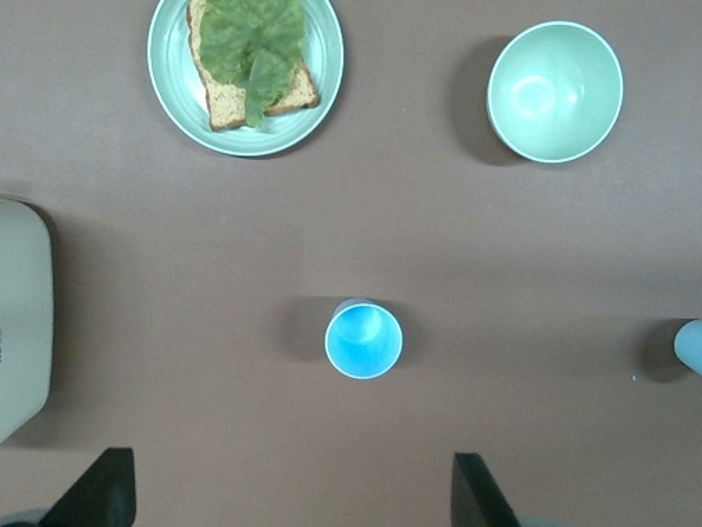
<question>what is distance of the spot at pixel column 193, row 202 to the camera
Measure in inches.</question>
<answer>23.1 in</answer>
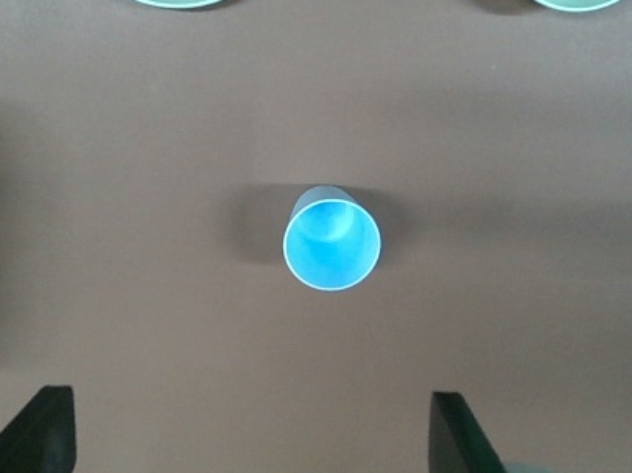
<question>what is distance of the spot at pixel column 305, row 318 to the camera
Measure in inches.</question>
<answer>23.4 in</answer>
